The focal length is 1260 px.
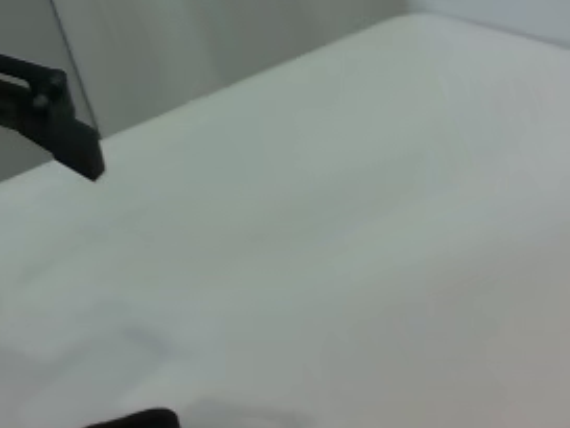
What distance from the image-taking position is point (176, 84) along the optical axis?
5.668 feet

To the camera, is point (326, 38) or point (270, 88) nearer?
point (270, 88)

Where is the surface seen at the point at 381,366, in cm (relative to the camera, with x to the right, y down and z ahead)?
(3.8, 6.1, 51.9)

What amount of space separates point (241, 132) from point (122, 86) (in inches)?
47.38

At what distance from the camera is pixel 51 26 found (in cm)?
212.6

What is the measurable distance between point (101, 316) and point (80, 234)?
0.098 metres

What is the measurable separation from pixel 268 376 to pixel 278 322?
0.137 feet

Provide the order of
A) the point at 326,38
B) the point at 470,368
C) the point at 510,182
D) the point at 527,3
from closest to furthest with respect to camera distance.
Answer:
the point at 470,368
the point at 510,182
the point at 527,3
the point at 326,38

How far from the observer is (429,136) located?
70.4 centimetres

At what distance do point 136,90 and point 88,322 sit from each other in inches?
51.72

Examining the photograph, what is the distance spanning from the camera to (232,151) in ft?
2.455

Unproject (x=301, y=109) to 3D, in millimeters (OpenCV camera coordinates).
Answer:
(10, -64, 781)

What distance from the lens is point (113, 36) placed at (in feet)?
6.173

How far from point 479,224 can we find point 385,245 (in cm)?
4.4

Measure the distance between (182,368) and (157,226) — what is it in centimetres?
14.7

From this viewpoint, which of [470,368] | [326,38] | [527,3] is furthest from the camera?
[326,38]

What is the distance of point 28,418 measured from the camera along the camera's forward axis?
54.2 cm

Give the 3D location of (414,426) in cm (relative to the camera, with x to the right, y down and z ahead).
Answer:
(4.7, 7.9, 48.0)

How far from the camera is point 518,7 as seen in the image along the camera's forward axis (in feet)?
2.587

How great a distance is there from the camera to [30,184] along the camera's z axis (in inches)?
30.49

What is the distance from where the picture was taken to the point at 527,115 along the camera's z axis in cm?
69.9

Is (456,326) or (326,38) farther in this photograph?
(326,38)
